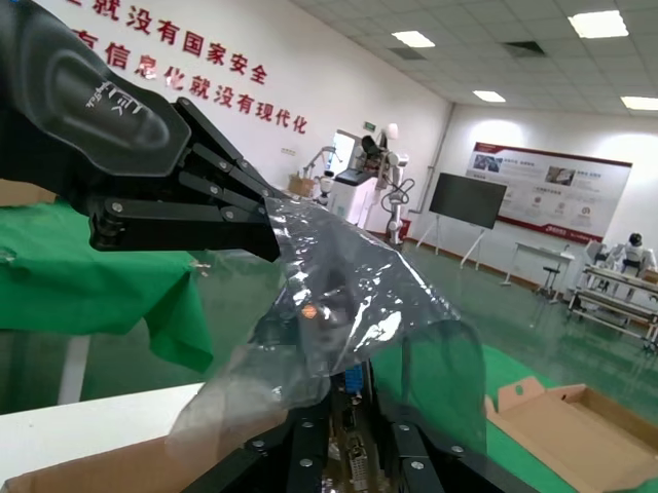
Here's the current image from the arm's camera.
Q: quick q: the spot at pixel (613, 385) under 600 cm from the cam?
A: yes
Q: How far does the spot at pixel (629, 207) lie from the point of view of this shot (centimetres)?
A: ~638.6 cm
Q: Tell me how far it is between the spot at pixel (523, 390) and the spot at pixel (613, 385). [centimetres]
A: ~332.5 cm
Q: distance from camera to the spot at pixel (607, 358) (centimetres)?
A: ~417.8 cm
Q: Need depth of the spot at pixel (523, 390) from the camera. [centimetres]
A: ~95.4 cm
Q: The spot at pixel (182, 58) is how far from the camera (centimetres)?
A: ~552.0 cm
